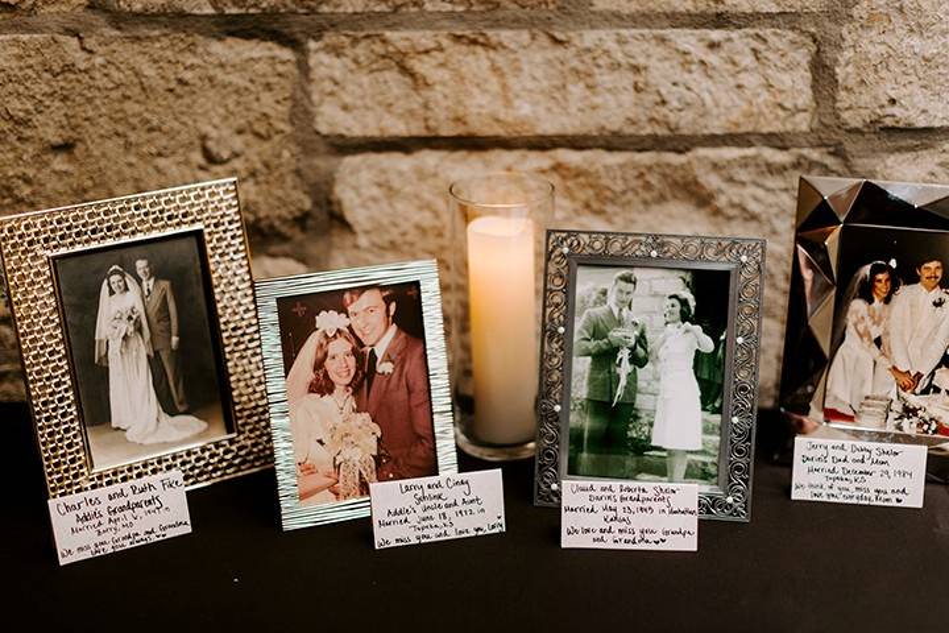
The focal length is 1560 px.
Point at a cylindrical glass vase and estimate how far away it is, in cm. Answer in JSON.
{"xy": [498, 310], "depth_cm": 119.4}
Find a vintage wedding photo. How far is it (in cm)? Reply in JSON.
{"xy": [143, 348], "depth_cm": 115.1}
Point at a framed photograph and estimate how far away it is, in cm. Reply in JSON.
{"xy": [651, 363], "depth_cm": 113.1}
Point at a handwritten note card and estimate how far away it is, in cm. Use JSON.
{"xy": [119, 516], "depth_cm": 111.9}
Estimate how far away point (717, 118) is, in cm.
123.4
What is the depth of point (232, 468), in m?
1.192
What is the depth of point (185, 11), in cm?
121.6
